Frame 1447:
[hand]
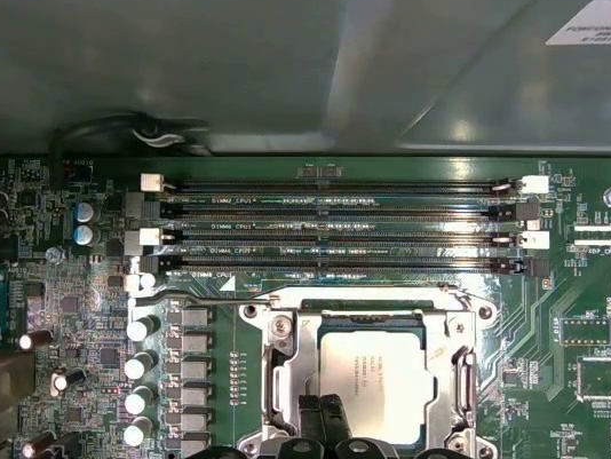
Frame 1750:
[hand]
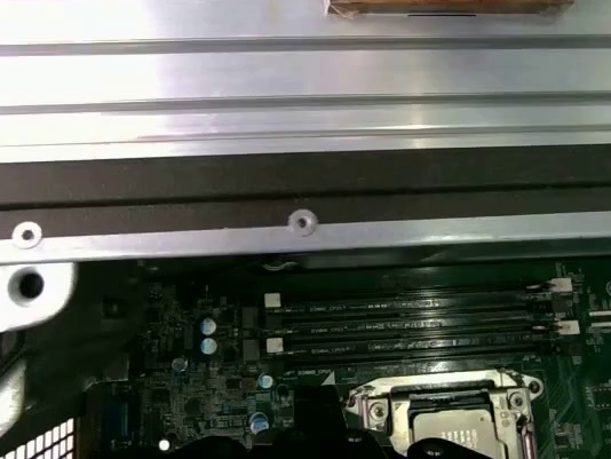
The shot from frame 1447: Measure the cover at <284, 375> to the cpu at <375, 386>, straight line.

Around 0.035 metres.

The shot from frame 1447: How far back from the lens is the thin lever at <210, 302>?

About 0.182 metres from the camera.

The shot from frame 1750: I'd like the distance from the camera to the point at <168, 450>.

About 0.208 metres.

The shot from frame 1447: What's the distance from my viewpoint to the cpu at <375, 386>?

Roughly 0.176 metres.

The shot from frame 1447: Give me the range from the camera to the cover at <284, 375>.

Close to 0.174 metres.

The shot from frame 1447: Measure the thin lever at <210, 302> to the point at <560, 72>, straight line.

Roughly 0.140 metres in a straight line.

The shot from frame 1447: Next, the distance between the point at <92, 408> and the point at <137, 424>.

Close to 0.022 metres.

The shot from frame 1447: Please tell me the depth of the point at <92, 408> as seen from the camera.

Approximately 0.181 metres.

